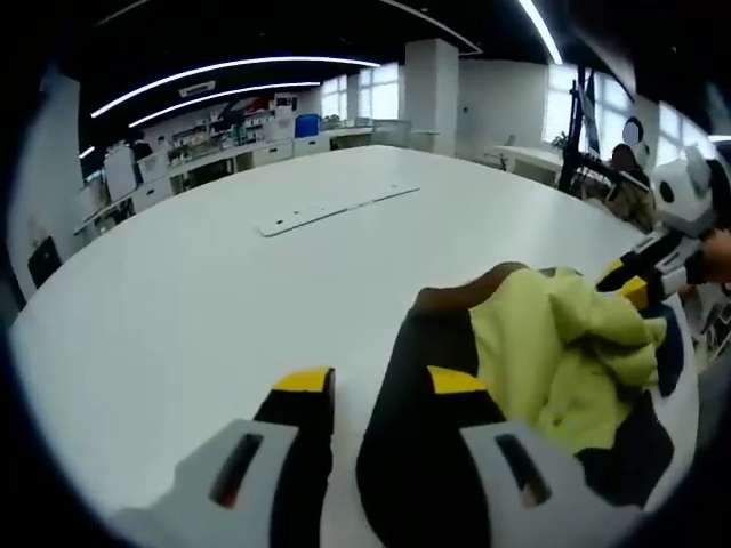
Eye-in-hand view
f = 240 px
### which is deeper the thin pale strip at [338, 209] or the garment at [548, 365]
thin pale strip

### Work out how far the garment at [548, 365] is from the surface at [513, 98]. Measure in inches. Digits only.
207

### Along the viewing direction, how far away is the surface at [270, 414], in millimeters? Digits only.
66

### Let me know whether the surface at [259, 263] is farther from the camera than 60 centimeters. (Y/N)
N

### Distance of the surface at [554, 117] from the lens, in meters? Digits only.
2.83

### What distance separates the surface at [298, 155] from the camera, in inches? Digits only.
81

